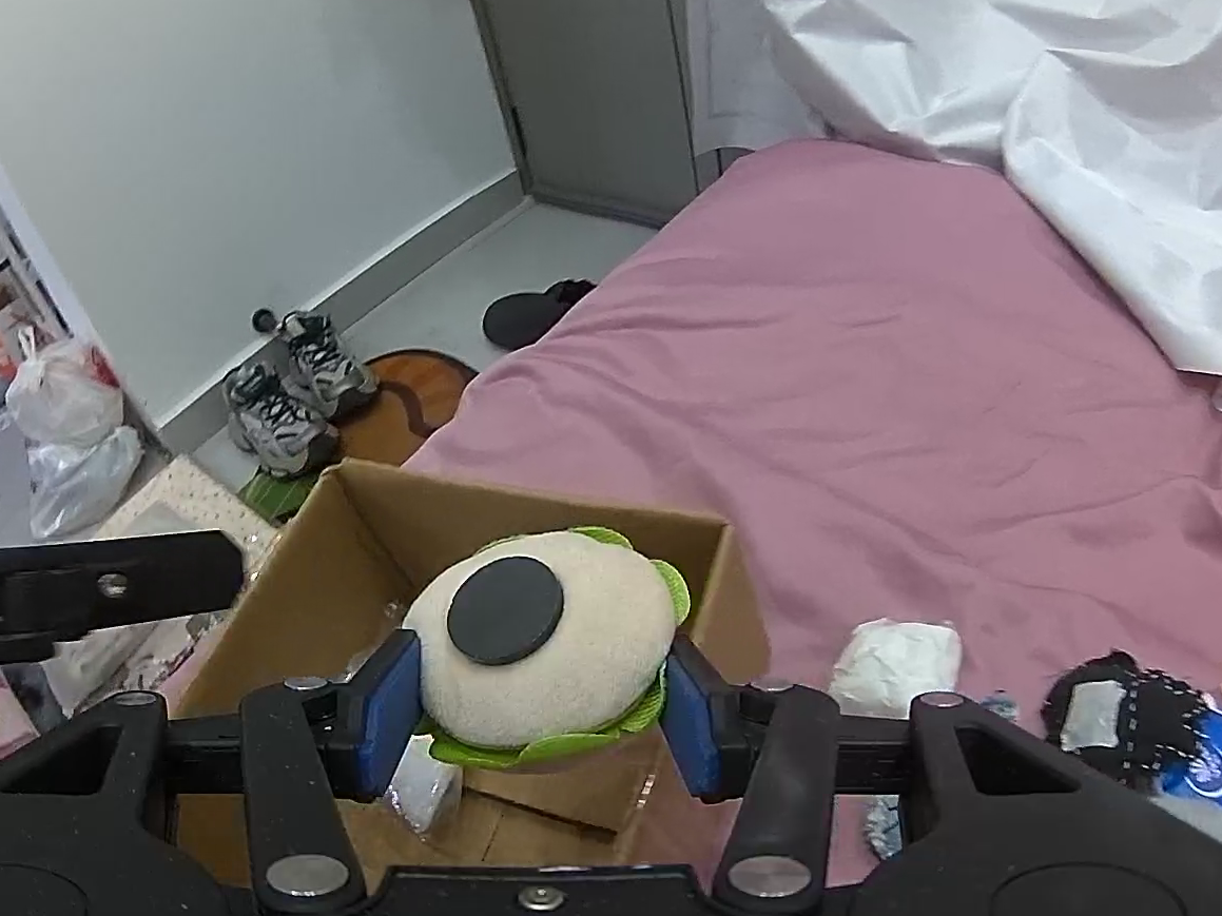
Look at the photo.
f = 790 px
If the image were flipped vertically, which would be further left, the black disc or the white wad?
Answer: The black disc.
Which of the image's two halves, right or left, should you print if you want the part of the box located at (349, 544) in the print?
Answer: Left.
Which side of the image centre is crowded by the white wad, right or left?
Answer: Right.
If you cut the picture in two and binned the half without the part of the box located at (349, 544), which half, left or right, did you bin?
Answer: Right.
